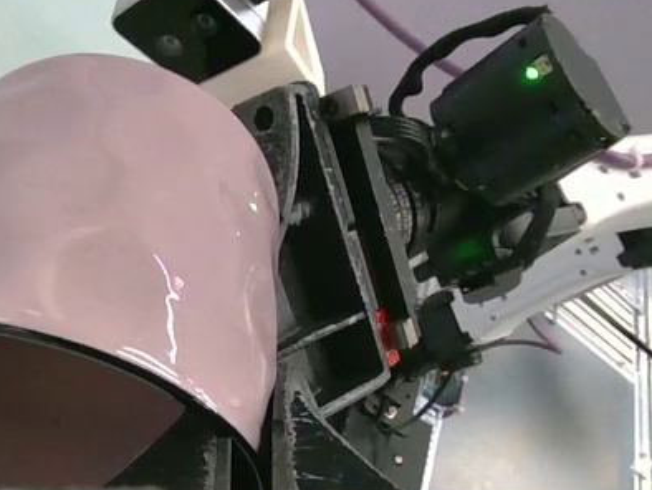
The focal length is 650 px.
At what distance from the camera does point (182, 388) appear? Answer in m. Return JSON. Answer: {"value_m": 0.093}
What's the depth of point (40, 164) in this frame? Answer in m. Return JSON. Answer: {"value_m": 0.106}
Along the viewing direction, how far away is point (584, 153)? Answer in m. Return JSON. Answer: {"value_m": 0.250}
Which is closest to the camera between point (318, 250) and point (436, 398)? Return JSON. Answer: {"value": "point (318, 250)"}
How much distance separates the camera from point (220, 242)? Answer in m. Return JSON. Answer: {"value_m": 0.119}
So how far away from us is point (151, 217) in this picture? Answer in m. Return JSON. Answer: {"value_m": 0.109}
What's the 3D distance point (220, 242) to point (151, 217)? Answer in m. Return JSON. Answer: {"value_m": 0.015}
